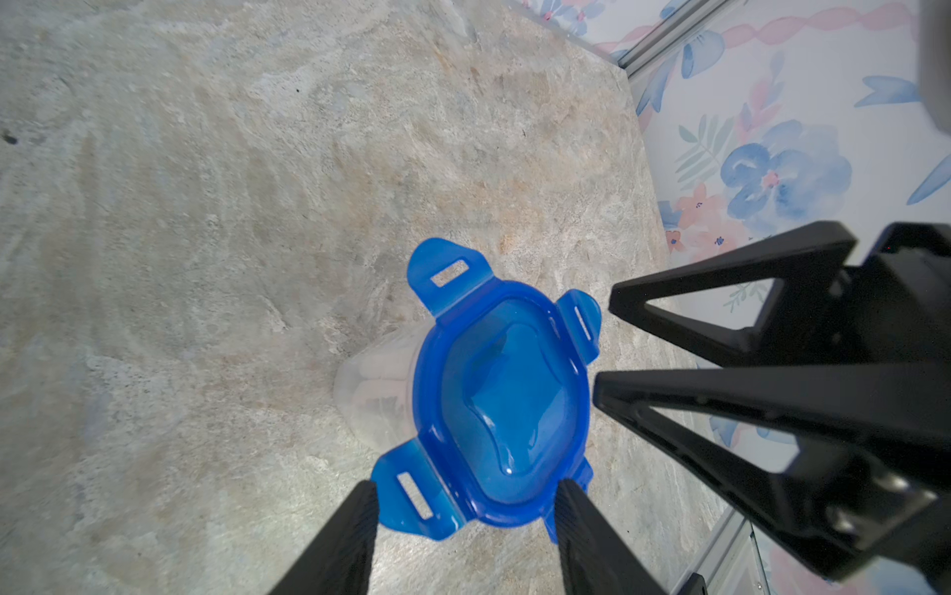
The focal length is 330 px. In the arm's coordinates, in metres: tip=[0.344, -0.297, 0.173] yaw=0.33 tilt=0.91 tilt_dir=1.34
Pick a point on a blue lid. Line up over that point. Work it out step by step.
Blue lid: pixel (500, 381)
Where the gripper would land: (453, 485)
Offset right in the picture ~ 0.022 m
Offset up in the picture ~ 0.030 m
Picture right, in the arm's axes = (cos(yaw), sin(yaw)) = (cos(0.33), sin(0.33)) = (0.946, 0.324)
Picture up, in the arm's axes = (-sin(yaw), cos(yaw)) = (-0.324, 0.946)
Move = offset right * picture right + offset up * picture up = 0.022 * (0.946, 0.324) + 0.030 * (-0.324, 0.946) = (0.011, 0.036) m
Target = tip + move = (0.344, -0.297) + (0.011, 0.036) = (0.355, -0.261) m
Length of the move = sqrt(0.011**2 + 0.036**2) = 0.038 m
Lined up before moving (within 0.02 m)? 0.038 >= 0.02, so no
